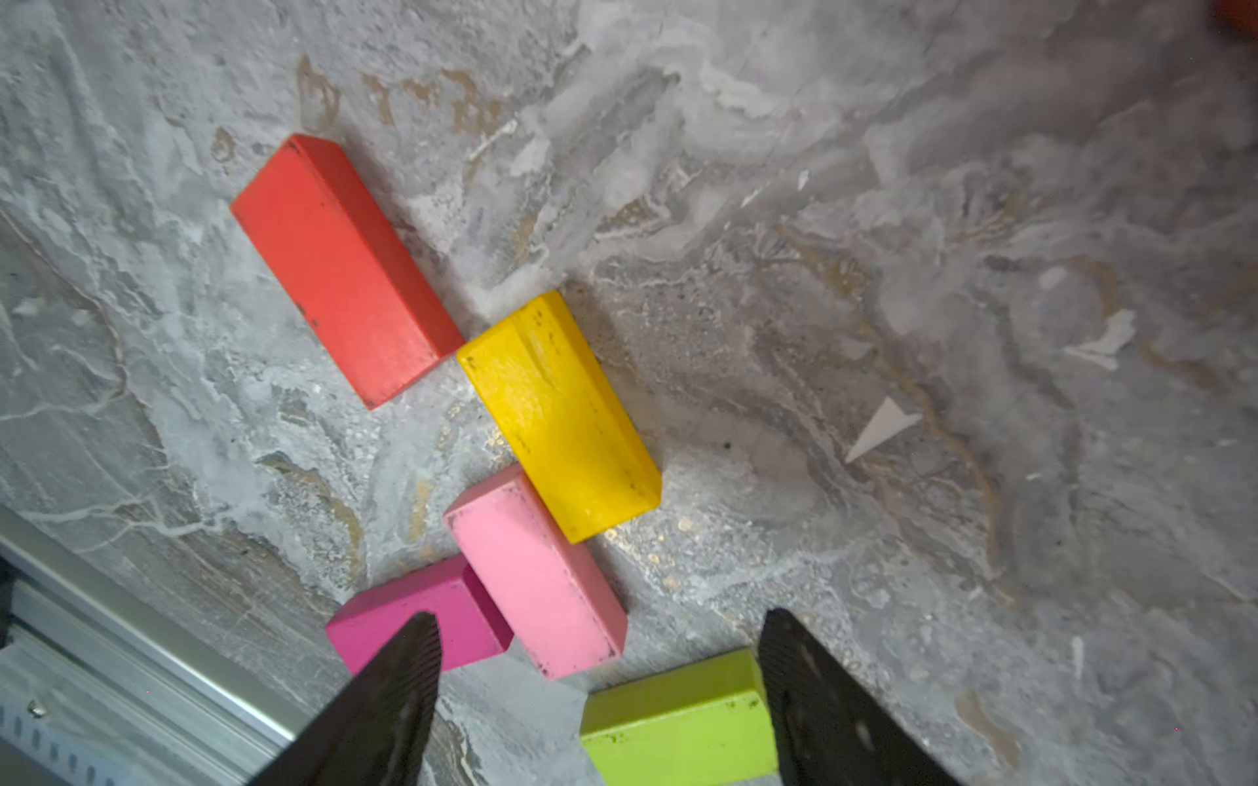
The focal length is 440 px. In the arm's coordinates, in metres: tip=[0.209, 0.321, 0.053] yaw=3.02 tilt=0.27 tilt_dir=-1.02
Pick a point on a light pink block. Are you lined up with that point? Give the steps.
Light pink block: pixel (537, 571)
Where the gripper would land: (630, 529)
Gap right in the image ≈ -0.025 m
Gap up in the image ≈ -0.006 m
Image right, in the arm's axes = (cos(yaw), sin(yaw)) = (cos(3.02), sin(3.02)) = (-0.993, 0.121)
Image up, in the arm's axes = (-sin(yaw), cos(yaw)) = (-0.121, -0.993)
Move = gap right × image right + gap up × image up = -0.025 × (-0.993, 0.121) + (-0.006) × (-0.121, -0.993) = (0.026, 0.003) m
Target = tip + move = (0.209, 0.321) + (0.026, 0.003) = (0.235, 0.324) m
Length of the move = √(0.026² + 0.003²) = 0.026 m
Lined up (within 0.02 m)? 0.026 ≥ 0.02, so no
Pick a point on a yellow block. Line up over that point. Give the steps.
Yellow block: pixel (559, 414)
Where the gripper would land: (630, 529)
Gap right in the image ≈ -0.018 m
Gap up in the image ≈ 0.039 m
Image right, in the arm's axes = (cos(yaw), sin(yaw)) = (cos(3.02), sin(3.02)) = (-0.993, 0.121)
Image up, in the arm's axes = (-sin(yaw), cos(yaw)) = (-0.121, -0.993)
Move = gap right × image right + gap up × image up = -0.018 × (-0.993, 0.121) + 0.039 × (-0.121, -0.993) = (0.013, -0.041) m
Target = tip + move = (0.209, 0.321) + (0.013, -0.041) = (0.222, 0.280) m
Length of the move = √(0.013² + (-0.041)²) = 0.043 m
Lined up before moving (within 0.02 m)? 0.043 ≥ 0.02, so no
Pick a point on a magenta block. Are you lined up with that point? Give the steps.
Magenta block: pixel (460, 624)
Where the gripper would land: (630, 529)
Gap right in the image ≈ -0.051 m
Gap up in the image ≈ -0.027 m
Image right, in the arm's axes = (cos(yaw), sin(yaw)) = (cos(3.02), sin(3.02)) = (-0.993, 0.121)
Image up, in the arm's axes = (-sin(yaw), cos(yaw)) = (-0.121, -0.993)
Move = gap right × image right + gap up × image up = -0.051 × (-0.993, 0.121) + (-0.027) × (-0.121, -0.993) = (0.054, 0.021) m
Target = tip + move = (0.209, 0.321) + (0.054, 0.021) = (0.263, 0.342) m
Length of the move = √(0.054² + 0.021²) = 0.058 m
Lined up (within 0.02 m)? 0.058 ≥ 0.02, so no
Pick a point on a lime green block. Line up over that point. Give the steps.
Lime green block: pixel (681, 722)
Where the gripper would land: (630, 529)
Gap right in the image ≈ 0.017 m
Gap up in the image ≈ -0.051 m
Image right, in the arm's axes = (cos(yaw), sin(yaw)) = (cos(3.02), sin(3.02)) = (-0.993, 0.121)
Image up, in the arm's axes = (-sin(yaw), cos(yaw)) = (-0.121, -0.993)
Move = gap right × image right + gap up × image up = 0.017 × (-0.993, 0.121) + (-0.051) × (-0.121, -0.993) = (-0.011, 0.053) m
Target = tip + move = (0.209, 0.321) + (-0.011, 0.053) = (0.198, 0.374) m
Length of the move = √((-0.011)² + 0.053²) = 0.054 m
Lined up before moving (within 0.02 m)? 0.054 ≥ 0.02, so no
